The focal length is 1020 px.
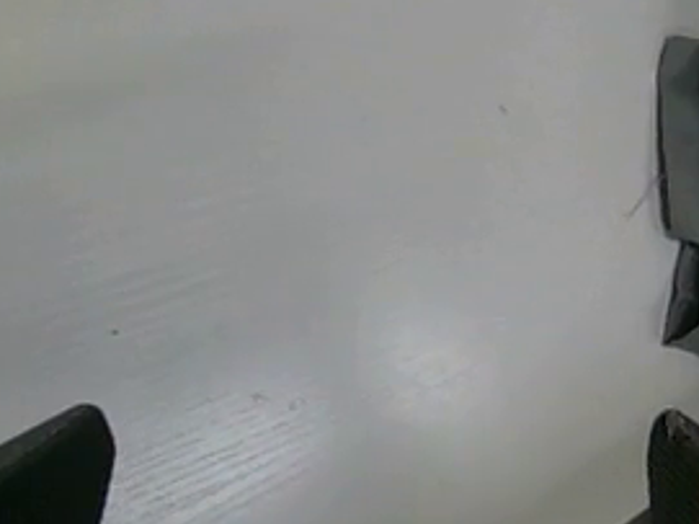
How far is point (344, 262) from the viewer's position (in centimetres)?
35.2

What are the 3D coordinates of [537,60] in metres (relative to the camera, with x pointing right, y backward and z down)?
(0.075, -0.404, -0.080)

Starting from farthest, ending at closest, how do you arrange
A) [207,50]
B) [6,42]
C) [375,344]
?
[375,344] > [207,50] > [6,42]

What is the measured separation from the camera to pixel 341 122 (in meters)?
0.349

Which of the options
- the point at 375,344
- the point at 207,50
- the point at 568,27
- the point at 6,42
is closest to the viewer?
the point at 6,42

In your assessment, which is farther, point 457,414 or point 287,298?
point 457,414

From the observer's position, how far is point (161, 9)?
1.015 feet

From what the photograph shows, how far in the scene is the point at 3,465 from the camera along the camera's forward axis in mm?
120

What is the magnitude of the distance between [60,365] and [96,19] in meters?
0.099

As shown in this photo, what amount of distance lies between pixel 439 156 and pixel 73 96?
138 millimetres

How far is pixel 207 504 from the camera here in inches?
12.72

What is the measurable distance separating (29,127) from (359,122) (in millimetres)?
114

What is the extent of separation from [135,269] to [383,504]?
5.06 inches

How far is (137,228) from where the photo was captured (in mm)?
307

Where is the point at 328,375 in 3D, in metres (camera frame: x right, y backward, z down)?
(-0.007, -0.349, 0.039)

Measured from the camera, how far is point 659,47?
0.448 metres

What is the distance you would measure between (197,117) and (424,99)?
0.092 metres

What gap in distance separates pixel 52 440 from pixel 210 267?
0.192 m

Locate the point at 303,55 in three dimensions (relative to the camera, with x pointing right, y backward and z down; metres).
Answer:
(-0.015, -0.339, -0.068)

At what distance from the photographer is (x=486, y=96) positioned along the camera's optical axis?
1.273 feet

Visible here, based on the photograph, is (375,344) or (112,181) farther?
(375,344)

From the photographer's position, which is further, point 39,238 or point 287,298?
point 287,298

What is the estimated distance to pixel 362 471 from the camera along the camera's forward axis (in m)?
0.359
